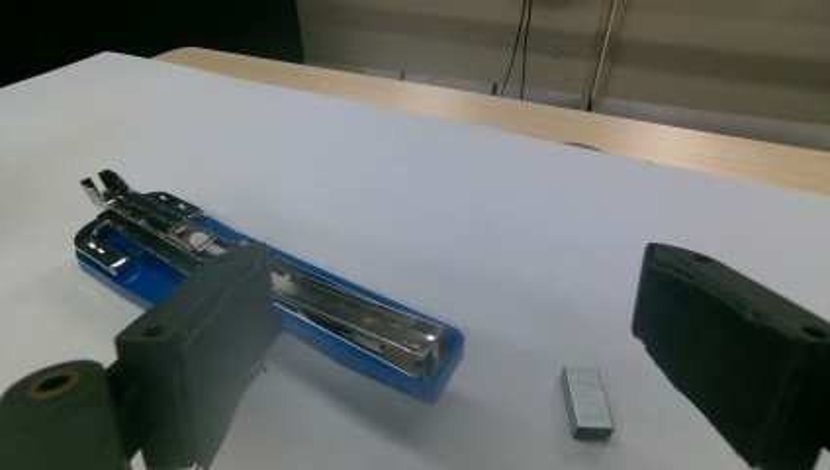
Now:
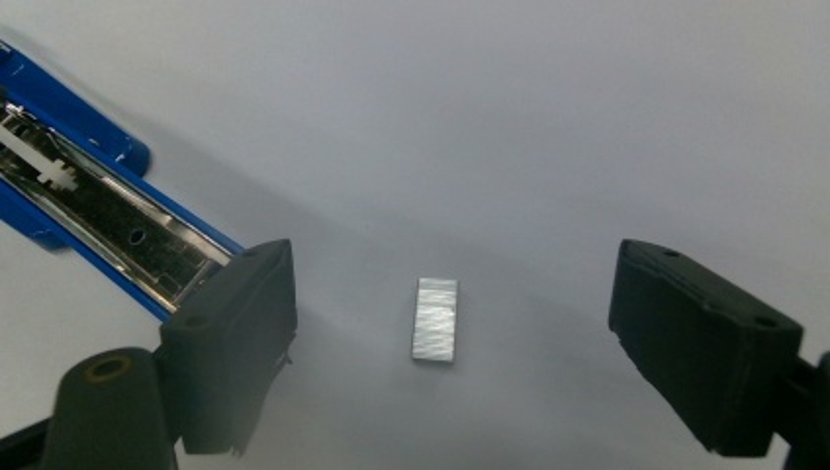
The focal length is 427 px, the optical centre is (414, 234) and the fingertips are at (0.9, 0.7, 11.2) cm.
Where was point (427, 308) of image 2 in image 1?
[579, 388]
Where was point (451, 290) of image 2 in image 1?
[592, 373]
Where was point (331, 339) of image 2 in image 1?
[496, 423]
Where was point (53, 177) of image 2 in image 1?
[283, 286]
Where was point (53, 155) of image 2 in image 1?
[282, 272]
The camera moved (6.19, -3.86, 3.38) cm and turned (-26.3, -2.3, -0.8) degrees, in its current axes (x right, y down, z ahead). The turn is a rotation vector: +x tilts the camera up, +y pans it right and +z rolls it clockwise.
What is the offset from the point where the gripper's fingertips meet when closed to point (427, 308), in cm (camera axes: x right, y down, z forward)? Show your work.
In image 1: (579, 388)
Lens distortion: small
Corrected for the turn = (579, 388) rotated by (26.3, 2.3, 0.8) degrees = (589, 189)
Parallax in x = 589 - 427 = 162 px
Pixels from centre = 589 - 414 = 175 px
Depth = (focal length * move right - pixels from centre * move ahead) / parallax = (427 * 6.19 - 175 * 3.38) / 162 = (2643.13 - 591.5) / 162 = 2051.63 / 162 = 12.7 cm
Right of the camera = (x - centre x) * depth / focal length = (427 - 414) * 12.7 / 427 = 0.4 cm
Down from the camera = (y - centre y) * depth / focal length = (308 - 234) * 12.7 / 427 = 2.2 cm
Offset = (right, down, depth) - fingertips = (0.4, 2.2, 12.7) - (0.9, 0.7, 11.2) = (-0.5, 1.5, 1.5) cm
Between the fingers? no
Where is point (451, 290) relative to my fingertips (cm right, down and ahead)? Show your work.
In image 1: (592, 373)
Lens distortion: small
Corrected for the turn = (592, 373) rotated by (26.3, 2.3, 0.8) degrees = (604, 175)
Parallax in x = 604 - 451 = 153 px
Pixels from centre = 604 - 414 = 190 px
Depth = (focal length * move right - pixels from centre * move ahead) / parallax = (427 * 6.19 - 190 * 3.38) / 153 = (2643.13 - 642.2) / 153 = 2000.93 / 153 = 13.1 cm
Right of the camera = (x - centre x) * depth / focal length = (451 - 414) * 13.1 / 427 = 1.1 cm
Down from the camera = (y - centre y) * depth / focal length = (290 - 234) * 13.1 / 427 = 1.7 cm
Offset = (right, down, depth) - fingertips = (1.1, 1.7, 13.1) - (0.9, 0.7, 11.2) = (0.2, 1.0, 1.9) cm
Between the fingers? maybe
